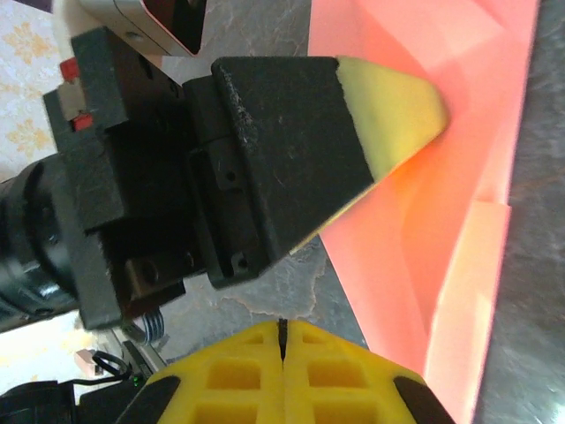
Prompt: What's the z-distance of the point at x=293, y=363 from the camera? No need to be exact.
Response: 7 centimetres.

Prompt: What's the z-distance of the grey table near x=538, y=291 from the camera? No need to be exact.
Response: 9 centimetres.

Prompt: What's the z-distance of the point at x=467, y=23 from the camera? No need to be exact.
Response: 11 centimetres.

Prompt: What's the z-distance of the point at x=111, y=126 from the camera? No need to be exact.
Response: 8 centimetres.

